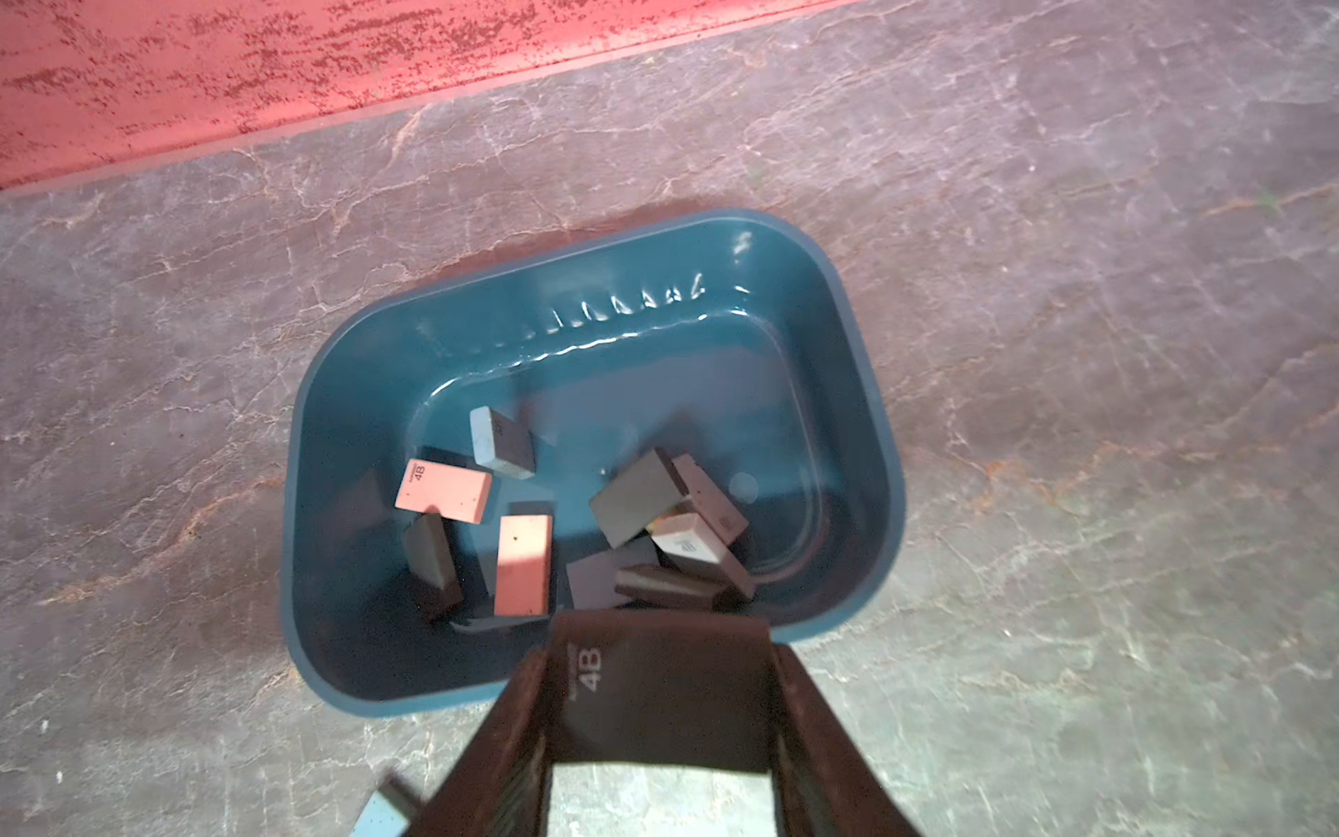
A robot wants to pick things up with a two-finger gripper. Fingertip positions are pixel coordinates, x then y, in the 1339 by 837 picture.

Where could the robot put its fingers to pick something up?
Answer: [[464, 458], [563, 435]]

